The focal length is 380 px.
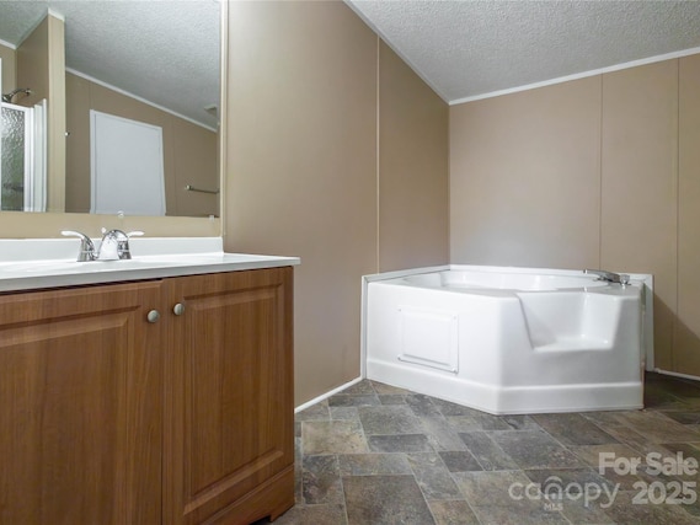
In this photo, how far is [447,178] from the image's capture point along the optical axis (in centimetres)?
371

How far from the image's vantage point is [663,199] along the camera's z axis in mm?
2860

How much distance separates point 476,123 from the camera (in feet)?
11.8

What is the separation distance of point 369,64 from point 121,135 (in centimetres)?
174

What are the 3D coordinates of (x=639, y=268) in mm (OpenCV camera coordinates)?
(2151, 45, 2937)

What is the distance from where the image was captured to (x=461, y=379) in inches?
85.7

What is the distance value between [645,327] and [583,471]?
6.14 ft

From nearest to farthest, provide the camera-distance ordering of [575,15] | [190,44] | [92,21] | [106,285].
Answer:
1. [106,285]
2. [92,21]
3. [190,44]
4. [575,15]

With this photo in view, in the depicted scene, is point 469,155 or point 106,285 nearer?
point 106,285

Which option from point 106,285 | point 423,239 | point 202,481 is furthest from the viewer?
point 423,239

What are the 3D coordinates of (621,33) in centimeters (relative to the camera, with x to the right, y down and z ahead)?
(178, -151, 258)

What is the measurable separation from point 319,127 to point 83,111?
1.18m

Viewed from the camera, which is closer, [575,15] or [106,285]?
[106,285]

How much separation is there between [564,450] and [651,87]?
8.95 feet

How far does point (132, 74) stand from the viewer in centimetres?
140

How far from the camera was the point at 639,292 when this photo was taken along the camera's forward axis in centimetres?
224

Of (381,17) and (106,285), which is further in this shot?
(381,17)

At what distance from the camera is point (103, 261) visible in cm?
118

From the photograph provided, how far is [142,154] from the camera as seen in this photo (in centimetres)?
142

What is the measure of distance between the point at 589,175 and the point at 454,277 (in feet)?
4.37

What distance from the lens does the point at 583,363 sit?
2.13 meters

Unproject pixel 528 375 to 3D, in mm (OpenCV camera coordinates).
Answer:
(955, 608, 2086)

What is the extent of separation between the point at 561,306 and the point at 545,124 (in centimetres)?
183
